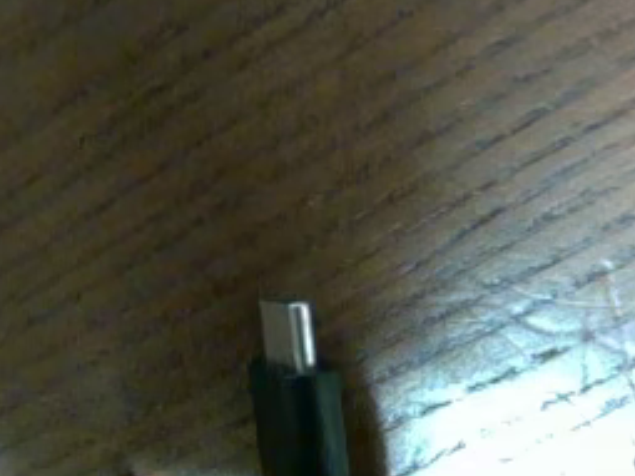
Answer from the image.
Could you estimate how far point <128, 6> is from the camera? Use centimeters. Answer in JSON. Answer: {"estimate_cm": 7.8}
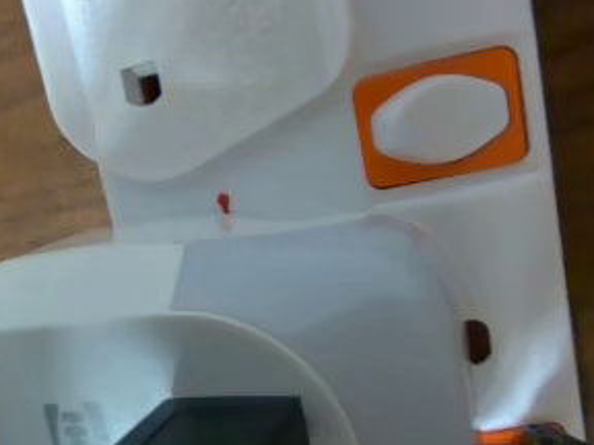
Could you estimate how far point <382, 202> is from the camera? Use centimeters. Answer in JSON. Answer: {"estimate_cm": 9.8}
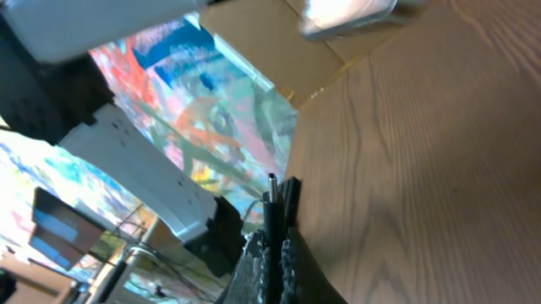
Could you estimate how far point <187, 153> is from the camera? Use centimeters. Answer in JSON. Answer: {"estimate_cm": 116.4}
